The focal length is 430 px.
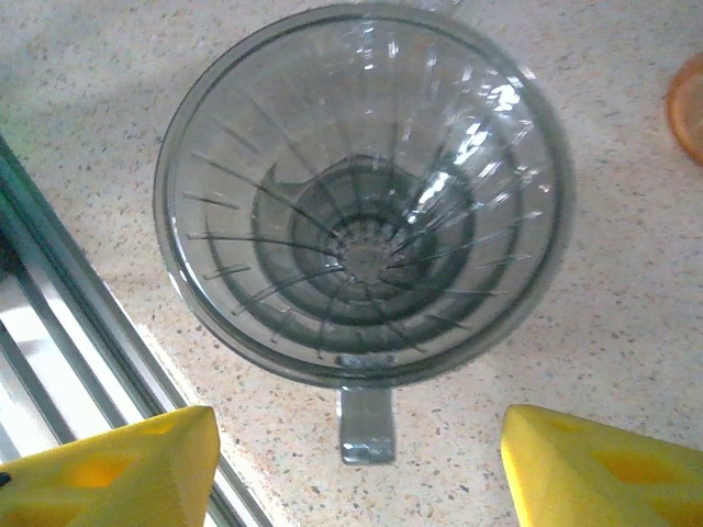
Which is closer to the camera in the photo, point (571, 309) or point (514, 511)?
point (514, 511)

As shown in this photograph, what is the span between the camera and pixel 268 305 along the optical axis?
0.406ft

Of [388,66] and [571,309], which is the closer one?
[388,66]

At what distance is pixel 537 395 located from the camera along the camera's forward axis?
25.6 cm

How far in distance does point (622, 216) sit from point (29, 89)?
43.6cm

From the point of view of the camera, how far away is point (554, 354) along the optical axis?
10.32 inches

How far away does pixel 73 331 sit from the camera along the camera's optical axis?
275mm

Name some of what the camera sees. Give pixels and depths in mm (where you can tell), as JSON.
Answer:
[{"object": "dripper", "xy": [363, 188]}, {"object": "metal rail", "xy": [77, 329], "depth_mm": 275}]

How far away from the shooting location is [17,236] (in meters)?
0.29

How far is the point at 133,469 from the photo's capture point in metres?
0.07

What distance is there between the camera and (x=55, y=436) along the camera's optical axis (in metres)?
0.26

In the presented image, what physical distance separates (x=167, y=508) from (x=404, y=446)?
0.20 m

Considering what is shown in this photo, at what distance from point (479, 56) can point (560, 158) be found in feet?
0.12

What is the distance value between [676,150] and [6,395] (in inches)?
18.43

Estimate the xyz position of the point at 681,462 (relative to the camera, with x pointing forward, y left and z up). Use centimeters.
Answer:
(6.5, -5.0, -3.0)

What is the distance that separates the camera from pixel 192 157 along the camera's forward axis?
117mm

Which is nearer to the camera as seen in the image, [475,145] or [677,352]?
[475,145]

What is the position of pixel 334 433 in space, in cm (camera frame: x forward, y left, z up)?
(25.5, 1.1, -9.8)
